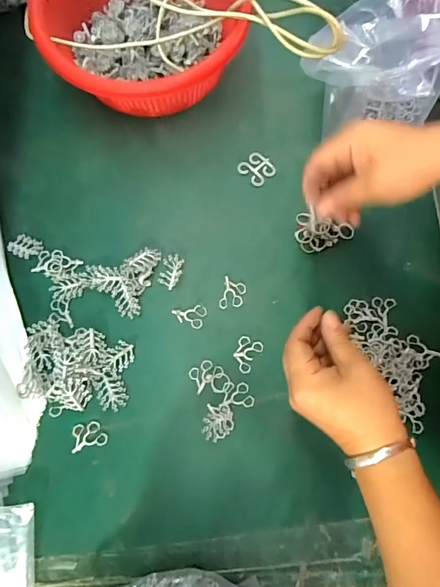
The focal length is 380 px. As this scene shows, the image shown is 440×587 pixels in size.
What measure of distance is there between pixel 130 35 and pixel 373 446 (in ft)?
1.589

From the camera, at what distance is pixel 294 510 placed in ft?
1.186

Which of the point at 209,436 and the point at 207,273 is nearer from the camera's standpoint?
the point at 209,436

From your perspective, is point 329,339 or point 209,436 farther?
point 209,436

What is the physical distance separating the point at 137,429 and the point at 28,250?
0.744ft

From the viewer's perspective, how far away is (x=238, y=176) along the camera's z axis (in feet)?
1.441

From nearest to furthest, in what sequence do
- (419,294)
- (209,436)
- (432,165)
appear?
(432,165) < (209,436) < (419,294)

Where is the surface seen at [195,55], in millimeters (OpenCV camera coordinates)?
(-29, -278, 444)

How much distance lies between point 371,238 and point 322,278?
0.237 feet

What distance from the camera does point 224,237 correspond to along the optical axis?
0.422m

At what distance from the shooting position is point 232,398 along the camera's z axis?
383 millimetres

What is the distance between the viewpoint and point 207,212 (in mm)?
430

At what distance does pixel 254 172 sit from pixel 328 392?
0.271 meters

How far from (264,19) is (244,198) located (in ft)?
0.548

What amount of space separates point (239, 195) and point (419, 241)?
205 mm

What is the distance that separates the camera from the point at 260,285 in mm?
409

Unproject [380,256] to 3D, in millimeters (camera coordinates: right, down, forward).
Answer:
(175, -40, 416)

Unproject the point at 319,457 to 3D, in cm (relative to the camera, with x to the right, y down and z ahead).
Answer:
(9.6, 15.9, 36.8)

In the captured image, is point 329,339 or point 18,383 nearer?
point 329,339

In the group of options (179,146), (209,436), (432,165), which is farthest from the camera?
(179,146)

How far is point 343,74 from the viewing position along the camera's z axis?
0.349m

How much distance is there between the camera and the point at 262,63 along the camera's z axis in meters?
0.468

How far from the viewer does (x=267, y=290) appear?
1.339 ft
